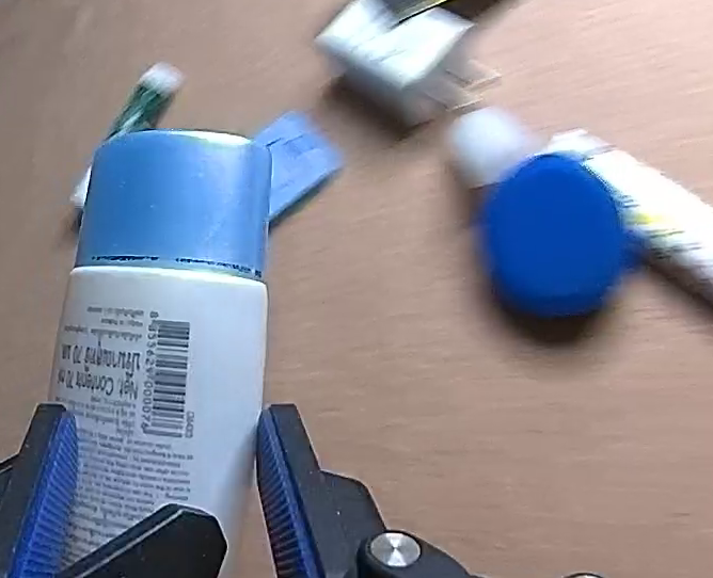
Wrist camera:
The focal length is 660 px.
Out of the surface at (411,137) and the surface at (358,541), closest to the camera is the surface at (358,541).
Out of the surface at (163,204) and the surface at (28,509), closest to the camera is the surface at (28,509).
Out of the surface at (707,201) and the surface at (205,414), closest to the camera is the surface at (205,414).
The surface at (181,550) has a depth from the camera of 111 mm.
The 3D distance between the surface at (163,204) and the surface at (181,550) comes to 69 mm.
Measured point to point, the surface at (358,541) and the surface at (28,509) are 48 mm apart.
The real-world distance between the surface at (205,414) and the surface at (707,201) is approximately 178 mm.
